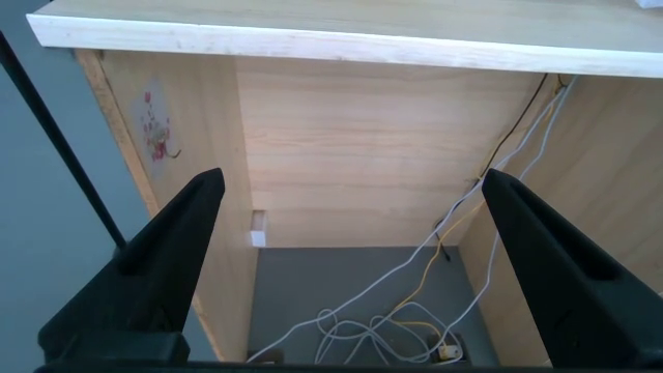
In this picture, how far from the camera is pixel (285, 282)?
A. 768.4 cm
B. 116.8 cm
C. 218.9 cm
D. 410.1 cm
B
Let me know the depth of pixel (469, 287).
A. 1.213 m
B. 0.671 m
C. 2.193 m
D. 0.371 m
A
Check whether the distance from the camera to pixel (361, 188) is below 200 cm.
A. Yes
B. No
A
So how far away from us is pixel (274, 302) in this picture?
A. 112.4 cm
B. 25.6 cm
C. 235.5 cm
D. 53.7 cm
A
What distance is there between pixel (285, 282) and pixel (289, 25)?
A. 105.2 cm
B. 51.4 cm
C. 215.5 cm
A
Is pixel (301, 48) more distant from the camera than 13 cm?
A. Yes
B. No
A
